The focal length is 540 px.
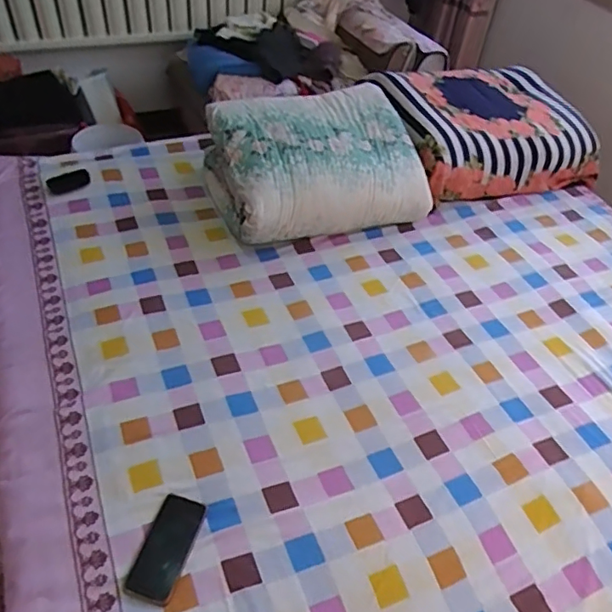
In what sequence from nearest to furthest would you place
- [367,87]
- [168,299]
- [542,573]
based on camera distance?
[542,573]
[168,299]
[367,87]

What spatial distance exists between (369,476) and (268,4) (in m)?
1.99

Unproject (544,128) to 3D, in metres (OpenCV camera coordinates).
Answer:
(0.692, -0.515, 1.575)

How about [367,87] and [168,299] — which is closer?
[168,299]

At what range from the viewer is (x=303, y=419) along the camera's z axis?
3.481 ft

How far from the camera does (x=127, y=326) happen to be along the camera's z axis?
1146 millimetres

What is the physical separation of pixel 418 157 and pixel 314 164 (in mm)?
311

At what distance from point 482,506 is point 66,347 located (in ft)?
2.83

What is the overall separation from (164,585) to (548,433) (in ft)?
2.51

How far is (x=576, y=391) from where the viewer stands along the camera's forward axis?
1.15 m

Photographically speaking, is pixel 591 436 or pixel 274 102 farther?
pixel 274 102

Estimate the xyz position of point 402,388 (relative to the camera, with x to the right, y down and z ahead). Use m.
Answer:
(0.200, 0.170, 1.125)

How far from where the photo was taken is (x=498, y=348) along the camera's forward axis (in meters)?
1.22

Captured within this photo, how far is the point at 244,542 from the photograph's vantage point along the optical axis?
89.5 cm

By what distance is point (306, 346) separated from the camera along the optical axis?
1.18m

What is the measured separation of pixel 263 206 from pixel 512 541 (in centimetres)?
84.9

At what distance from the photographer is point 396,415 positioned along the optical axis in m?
1.09

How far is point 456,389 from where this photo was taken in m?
1.13

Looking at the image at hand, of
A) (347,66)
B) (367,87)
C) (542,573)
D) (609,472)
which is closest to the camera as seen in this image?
(542,573)

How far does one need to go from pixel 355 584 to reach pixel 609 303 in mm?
939

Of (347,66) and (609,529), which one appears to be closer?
(609,529)

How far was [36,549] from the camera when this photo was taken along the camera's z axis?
85.4 centimetres

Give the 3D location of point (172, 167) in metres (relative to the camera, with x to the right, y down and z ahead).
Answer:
(-0.359, -0.375, 1.463)
